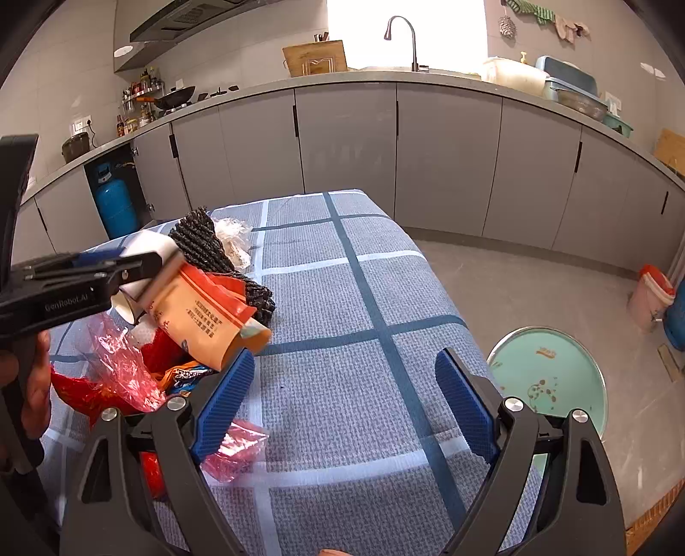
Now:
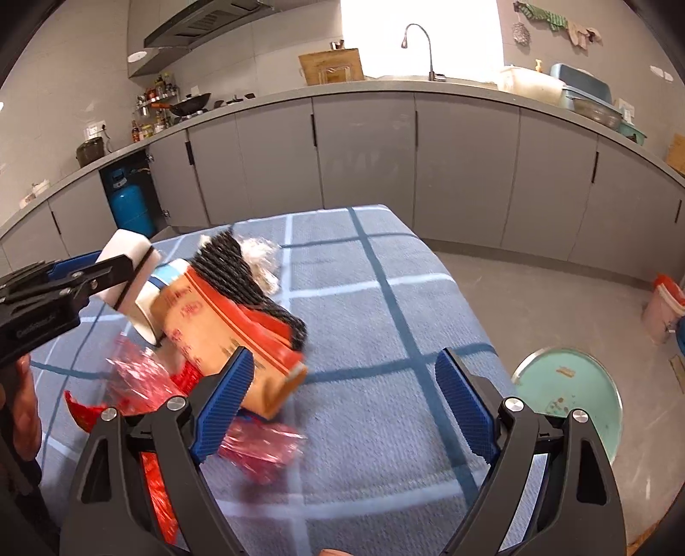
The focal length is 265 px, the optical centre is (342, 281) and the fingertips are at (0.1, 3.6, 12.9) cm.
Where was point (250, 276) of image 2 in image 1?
[221, 250]
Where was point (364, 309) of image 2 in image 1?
[332, 284]
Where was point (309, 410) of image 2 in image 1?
[274, 378]
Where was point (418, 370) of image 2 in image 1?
[383, 340]
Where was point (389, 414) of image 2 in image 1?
[353, 383]
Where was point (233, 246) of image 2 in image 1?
[206, 222]
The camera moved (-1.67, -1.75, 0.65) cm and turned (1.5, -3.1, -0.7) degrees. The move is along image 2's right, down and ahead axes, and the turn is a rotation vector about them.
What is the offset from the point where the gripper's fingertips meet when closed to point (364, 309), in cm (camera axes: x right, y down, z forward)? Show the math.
Match in image 1: (332, 284)
Lens distortion: small
With the camera's turn undone = (332, 284) rotated by (-1.5, 3.1, 0.7) degrees = (346, 291)
Disparity in x = 346 − 364 = -18 px
Pixels from centre = 346 − 342 = 4 px
Depth = (focal length × move right − pixels from centre × move ahead) / disparity = (265 × (-1.67) − 4 × 0.65) / (-18) = (-442.55 − 2.6) / (-18) = -445.15 / (-18) = 24.7 cm
Right of the camera = (x − centre x) × depth / focal length = (364 − 342) × 24.7 / 265 = 2.1 cm
Down from the camera = (y − centre y) × depth / focal length = (309 − 281) × 24.7 / 265 = 2.6 cm
From the fingertips = (right, down, depth) − fingertips = (2.1, 2.6, 24.7) − (0.1, 3.6, 12.9) = (2.0, -1.0, 11.8) cm
Between the fingers? no
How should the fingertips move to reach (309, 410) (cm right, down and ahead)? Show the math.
Match in image 1: (274, 378)
Lens distortion: too large to triangulate
Depth ≈ 17.4 cm
Right of the camera ≈ -2.4 cm
Down from the camera ≈ 9.3 cm
From the fingertips = (right, down, depth) − fingertips = (-2.4, 9.3, 17.4) − (0.1, 3.6, 12.9) = (-2.5, 5.7, 4.5) cm
Between the fingers? no
